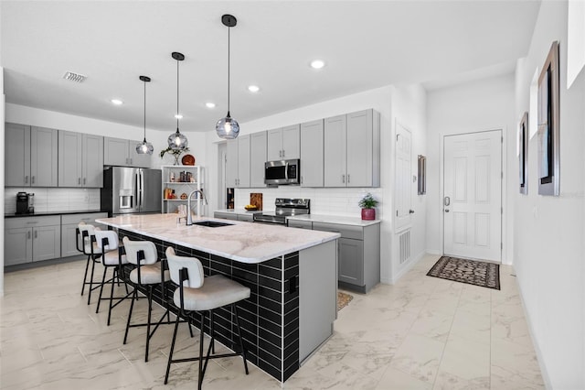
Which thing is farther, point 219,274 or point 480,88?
point 480,88

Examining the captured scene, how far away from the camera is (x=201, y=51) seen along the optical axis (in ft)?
9.77

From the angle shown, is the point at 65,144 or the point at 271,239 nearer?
the point at 271,239

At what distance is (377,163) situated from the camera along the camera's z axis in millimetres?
3979

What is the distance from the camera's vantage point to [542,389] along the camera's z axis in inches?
73.8

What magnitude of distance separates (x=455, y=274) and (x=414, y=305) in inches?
59.7

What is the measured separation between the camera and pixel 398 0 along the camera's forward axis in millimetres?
2191

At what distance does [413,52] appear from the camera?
302 centimetres

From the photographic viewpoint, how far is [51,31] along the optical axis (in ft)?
8.57

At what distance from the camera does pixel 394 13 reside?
7.70ft

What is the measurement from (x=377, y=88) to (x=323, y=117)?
3.23ft

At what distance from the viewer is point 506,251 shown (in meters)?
4.84

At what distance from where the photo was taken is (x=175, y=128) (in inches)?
260

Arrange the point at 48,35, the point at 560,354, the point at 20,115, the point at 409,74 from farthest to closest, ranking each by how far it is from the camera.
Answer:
the point at 20,115 > the point at 409,74 > the point at 48,35 > the point at 560,354

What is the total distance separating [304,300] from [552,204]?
5.69 feet

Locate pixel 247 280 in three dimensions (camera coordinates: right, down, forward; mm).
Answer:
(-350, 661, 2205)

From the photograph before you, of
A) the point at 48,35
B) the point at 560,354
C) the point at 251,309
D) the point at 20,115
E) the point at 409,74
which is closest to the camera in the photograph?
the point at 560,354

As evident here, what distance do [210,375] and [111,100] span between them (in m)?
4.37

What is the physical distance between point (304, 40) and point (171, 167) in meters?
4.77

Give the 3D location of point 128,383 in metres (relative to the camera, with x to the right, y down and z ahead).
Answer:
(-1.13, 1.29, 1.96)

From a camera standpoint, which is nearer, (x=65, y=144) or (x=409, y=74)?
(x=409, y=74)

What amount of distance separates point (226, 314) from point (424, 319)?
198 cm

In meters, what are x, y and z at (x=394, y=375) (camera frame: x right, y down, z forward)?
(0.73, 1.29, 2.04)
